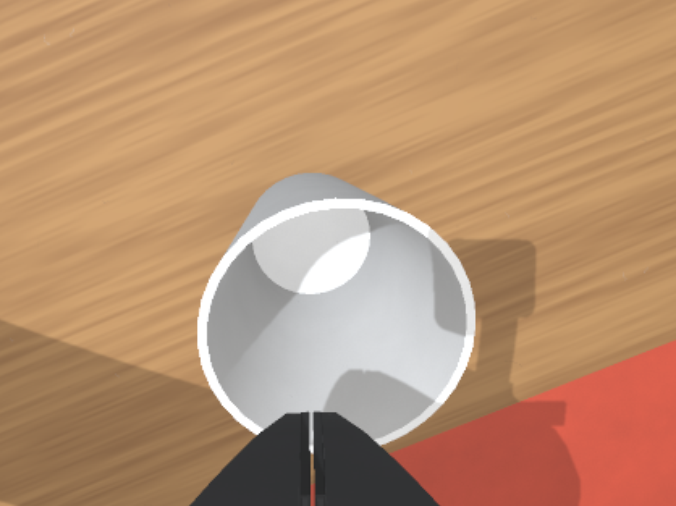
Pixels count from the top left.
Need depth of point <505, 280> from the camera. 0.332 metres
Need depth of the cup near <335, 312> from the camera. 0.298 metres
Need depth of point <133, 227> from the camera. 0.300 metres
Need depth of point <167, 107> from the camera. 0.286 metres
